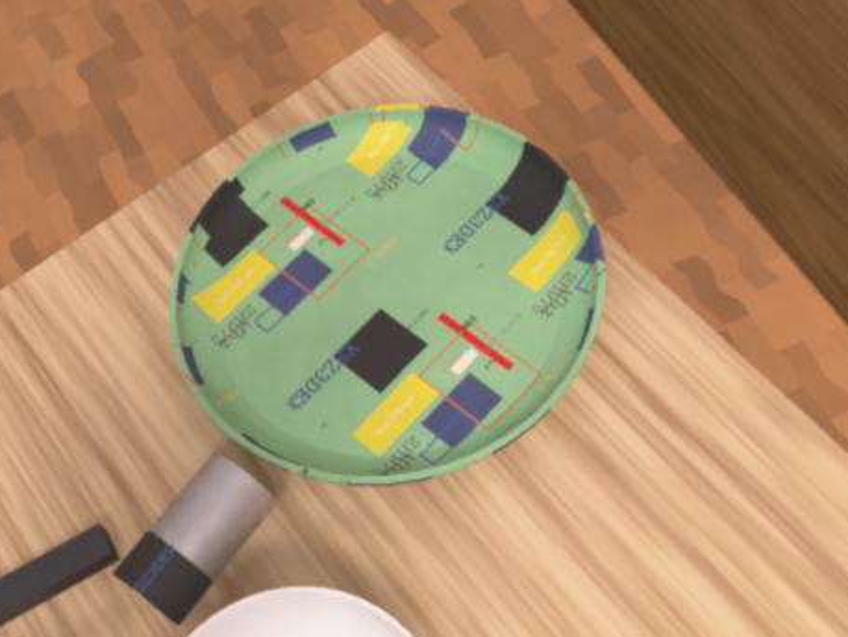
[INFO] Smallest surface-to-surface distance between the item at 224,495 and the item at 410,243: 0.8 cm
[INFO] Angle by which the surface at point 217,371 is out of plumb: 64 deg
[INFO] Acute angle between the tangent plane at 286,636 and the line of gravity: 29 deg
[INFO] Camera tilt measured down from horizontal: 60 deg
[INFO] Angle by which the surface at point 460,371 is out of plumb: 90 deg
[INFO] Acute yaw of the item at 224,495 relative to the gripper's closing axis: 54 deg
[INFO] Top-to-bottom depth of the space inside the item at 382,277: 1.5 cm
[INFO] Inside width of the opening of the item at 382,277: 18.2 cm
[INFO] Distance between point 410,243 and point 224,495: 14.8 cm
